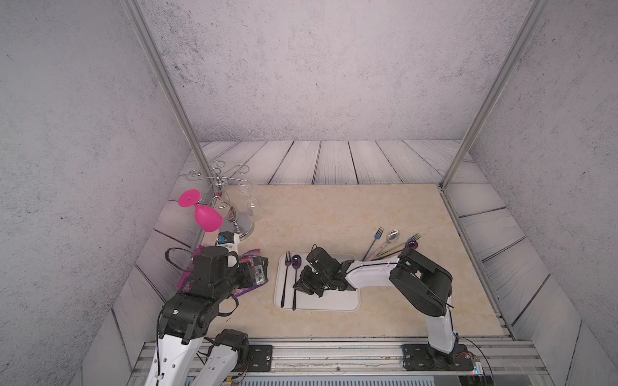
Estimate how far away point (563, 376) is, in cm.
68.1
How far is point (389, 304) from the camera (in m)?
0.861
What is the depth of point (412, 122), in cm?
101.2
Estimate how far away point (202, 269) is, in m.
0.478
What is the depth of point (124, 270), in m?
0.686
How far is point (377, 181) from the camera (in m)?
1.265
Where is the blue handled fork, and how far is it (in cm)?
(378, 234), 104.7 cm
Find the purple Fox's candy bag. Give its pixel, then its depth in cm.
(246, 256), 95.5 cm
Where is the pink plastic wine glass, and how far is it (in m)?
(208, 218), 0.878 m
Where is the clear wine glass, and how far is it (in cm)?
(255, 210), 95.9 cm
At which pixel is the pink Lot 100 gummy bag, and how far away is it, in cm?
(184, 280), 48.6 cm
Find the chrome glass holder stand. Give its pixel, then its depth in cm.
(235, 204), 99.5 cm
